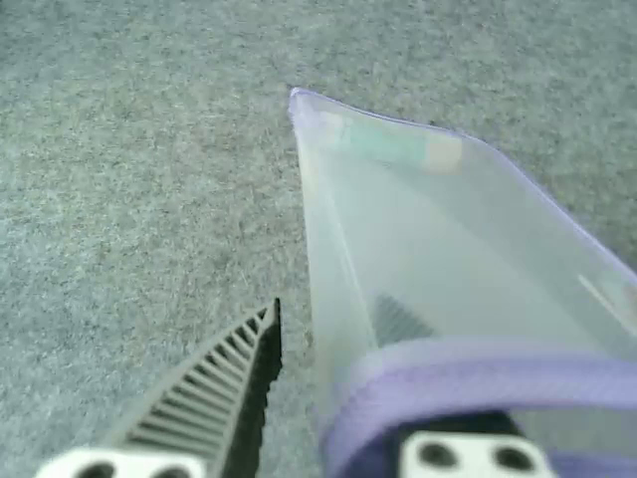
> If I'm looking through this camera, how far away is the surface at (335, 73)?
approx. 0.303 m
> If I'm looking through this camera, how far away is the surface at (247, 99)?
approx. 0.299 m
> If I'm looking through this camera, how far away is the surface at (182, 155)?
approx. 0.285 m
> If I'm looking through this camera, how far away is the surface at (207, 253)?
approx. 0.261 m
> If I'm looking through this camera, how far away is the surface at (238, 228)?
approx. 0.266 m
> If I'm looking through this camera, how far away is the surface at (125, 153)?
approx. 0.288 m
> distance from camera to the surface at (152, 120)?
approx. 0.296 m
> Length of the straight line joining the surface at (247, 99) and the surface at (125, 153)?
approx. 0.086 m
